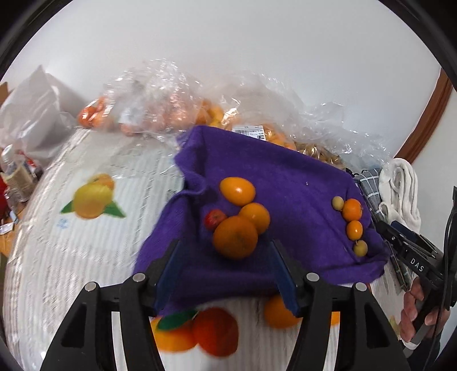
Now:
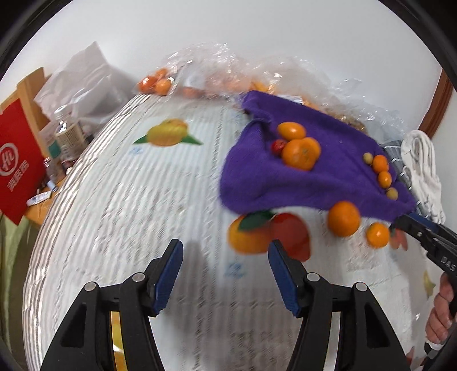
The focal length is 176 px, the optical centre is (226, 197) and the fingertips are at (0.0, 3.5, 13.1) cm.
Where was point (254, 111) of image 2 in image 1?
[186, 173]
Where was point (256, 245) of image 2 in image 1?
[174, 345]
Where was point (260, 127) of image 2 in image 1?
[186, 200]
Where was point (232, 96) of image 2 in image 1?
[174, 134]
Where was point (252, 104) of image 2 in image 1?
[187, 158]
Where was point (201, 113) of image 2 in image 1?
[134, 163]
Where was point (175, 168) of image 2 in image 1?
[96, 252]
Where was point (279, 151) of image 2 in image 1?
[212, 228]
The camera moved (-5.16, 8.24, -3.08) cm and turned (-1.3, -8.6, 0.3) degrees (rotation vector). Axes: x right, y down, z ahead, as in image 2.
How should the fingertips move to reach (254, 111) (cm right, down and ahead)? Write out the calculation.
Match in image 1: (186, 173)
Lens distortion: too large to triangulate
Depth by eye ≈ 20.5 cm
Right of the camera ≈ 3.7 cm
Down from the camera ≈ -11.2 cm
From the fingertips = (right, down, depth) − fingertips = (3.7, -11.2, 20.5) − (0.0, 3.5, 13.1) = (3.7, -14.7, 7.4) cm
Between the fingers? no
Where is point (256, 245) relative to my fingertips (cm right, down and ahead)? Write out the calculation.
Match in image 1: (174, 345)
Lens distortion: too large to triangulate
Depth by eye ≈ 14.3 cm
Right of the camera ≈ 2.6 cm
Down from the camera ≈ 4.0 cm
From the fingertips = (right, down, depth) − fingertips = (2.6, 4.0, 14.3) − (0.0, 3.5, 13.1) = (2.6, 0.5, 1.2) cm
Between the fingers? maybe
